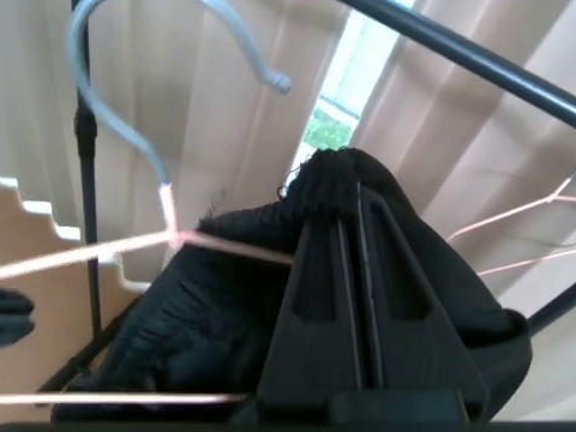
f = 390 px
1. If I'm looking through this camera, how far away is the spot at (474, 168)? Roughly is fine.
About 560 mm
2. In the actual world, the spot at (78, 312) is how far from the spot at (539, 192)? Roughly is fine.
About 1252 mm
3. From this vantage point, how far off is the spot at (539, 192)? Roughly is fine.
About 528 mm
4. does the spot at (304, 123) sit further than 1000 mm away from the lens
No
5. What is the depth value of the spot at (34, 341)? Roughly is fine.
About 1134 mm
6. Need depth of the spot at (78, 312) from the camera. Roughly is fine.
About 1215 mm
